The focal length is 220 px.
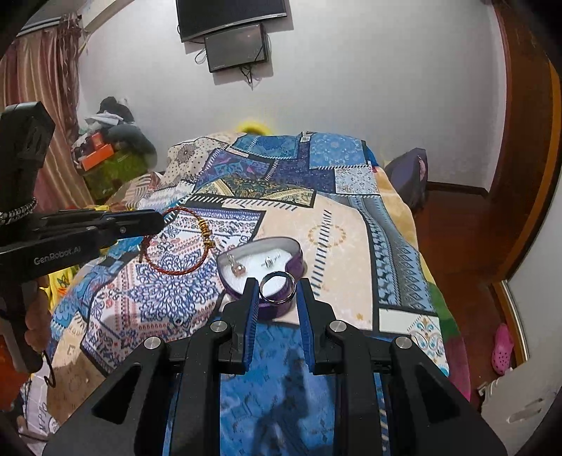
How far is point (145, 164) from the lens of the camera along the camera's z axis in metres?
1.649

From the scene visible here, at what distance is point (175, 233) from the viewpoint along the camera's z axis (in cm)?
35.6

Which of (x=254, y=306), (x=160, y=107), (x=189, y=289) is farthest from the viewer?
(x=160, y=107)

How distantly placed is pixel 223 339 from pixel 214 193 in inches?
14.71

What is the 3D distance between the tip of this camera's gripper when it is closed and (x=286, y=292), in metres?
0.074

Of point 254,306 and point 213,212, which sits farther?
point 213,212

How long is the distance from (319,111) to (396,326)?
1.418 metres

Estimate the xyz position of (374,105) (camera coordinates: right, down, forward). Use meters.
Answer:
(0.668, -0.836, 1.145)

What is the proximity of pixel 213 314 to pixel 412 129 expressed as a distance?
1.635 meters

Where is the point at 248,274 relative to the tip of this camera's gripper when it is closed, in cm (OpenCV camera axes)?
(-2.9, 1.1, 11.1)

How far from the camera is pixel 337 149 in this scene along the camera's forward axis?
2.256 feet

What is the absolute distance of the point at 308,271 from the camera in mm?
253

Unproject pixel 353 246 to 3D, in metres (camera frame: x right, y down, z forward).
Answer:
(0.106, 0.019, 0.273)

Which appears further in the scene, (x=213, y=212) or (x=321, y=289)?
(x=213, y=212)

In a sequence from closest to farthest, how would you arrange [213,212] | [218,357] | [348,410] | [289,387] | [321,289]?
[348,410], [218,357], [289,387], [321,289], [213,212]

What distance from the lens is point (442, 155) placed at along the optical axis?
1227mm

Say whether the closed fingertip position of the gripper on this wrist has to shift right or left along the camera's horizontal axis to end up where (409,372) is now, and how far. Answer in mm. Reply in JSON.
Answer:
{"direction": "right", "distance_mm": 43}

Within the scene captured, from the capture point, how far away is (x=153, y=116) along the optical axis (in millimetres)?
1402

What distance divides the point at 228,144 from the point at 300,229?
593 mm

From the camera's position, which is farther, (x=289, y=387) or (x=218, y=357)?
(x=289, y=387)

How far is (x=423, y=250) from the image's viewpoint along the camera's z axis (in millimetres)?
993

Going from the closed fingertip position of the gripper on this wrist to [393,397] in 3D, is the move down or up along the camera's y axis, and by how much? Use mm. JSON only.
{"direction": "down", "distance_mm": 19}

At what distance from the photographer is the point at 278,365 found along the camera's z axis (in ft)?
0.536

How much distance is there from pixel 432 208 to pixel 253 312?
1647mm

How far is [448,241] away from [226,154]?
4.325ft

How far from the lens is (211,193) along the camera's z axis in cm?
41.7

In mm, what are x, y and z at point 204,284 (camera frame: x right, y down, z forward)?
(-87, 67, 260)
